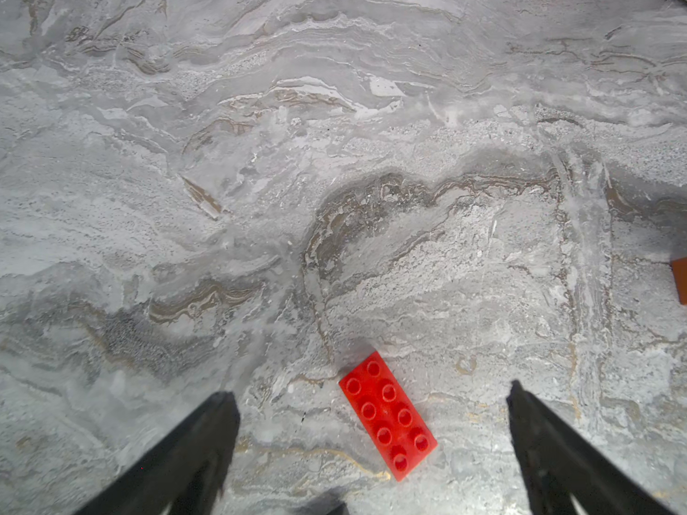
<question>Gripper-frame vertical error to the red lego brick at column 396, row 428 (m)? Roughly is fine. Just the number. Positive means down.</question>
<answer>0.10</answer>
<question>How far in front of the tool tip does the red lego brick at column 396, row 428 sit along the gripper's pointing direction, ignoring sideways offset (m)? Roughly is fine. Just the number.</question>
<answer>0.06</answer>
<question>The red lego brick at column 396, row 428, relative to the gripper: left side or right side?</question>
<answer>right</answer>
